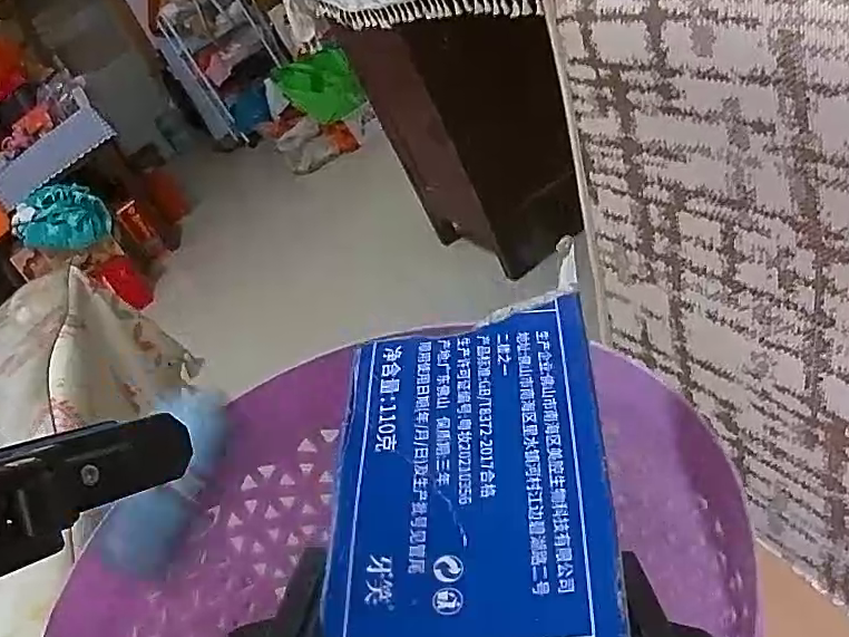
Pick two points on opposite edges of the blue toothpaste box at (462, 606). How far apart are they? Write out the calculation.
Real span ≈ 4.5 cm
Edge pixels: (322, 620), (621, 592)
Span in the image = sqrt((621 - 322)^2 + (620 - 592)^2) = 300 px
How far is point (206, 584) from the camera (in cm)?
22.6
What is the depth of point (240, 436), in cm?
23.7
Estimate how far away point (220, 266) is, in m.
2.511
